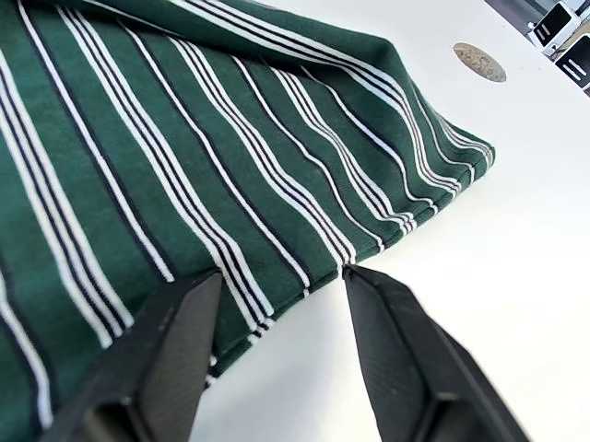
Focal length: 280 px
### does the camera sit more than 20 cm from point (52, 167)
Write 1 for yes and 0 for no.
0

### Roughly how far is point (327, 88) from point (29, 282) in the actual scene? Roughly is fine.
~17 cm

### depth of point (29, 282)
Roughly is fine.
Approximately 9 cm.

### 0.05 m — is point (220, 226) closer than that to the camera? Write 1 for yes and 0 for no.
0

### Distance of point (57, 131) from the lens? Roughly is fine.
It's 11 cm away.

